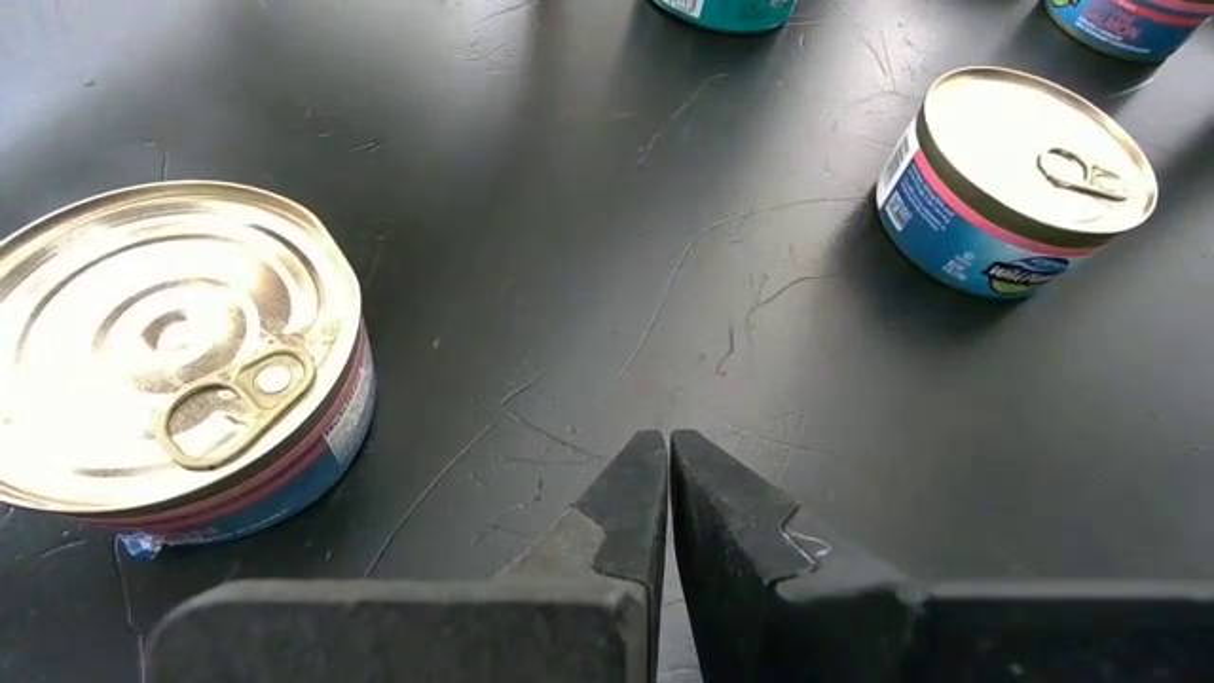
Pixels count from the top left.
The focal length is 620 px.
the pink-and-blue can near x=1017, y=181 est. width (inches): 2.9
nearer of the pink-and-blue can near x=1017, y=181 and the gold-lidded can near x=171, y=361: gold-lidded can
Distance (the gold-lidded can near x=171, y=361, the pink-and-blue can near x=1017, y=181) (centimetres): 25.0
